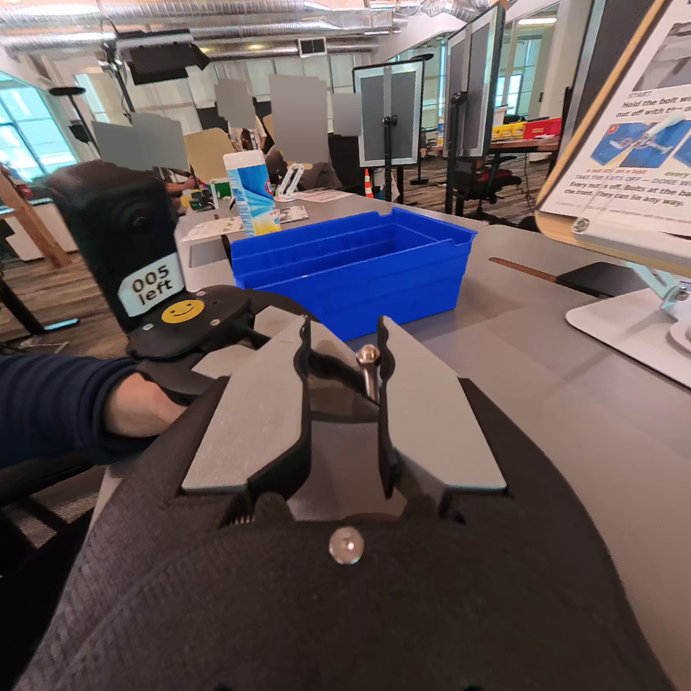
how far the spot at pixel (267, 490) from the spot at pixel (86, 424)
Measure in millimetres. 267
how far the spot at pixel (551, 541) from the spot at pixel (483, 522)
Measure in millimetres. 12
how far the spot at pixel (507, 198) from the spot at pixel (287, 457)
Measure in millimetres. 4790
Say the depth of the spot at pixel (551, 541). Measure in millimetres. 54
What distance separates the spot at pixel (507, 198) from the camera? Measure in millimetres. 3853
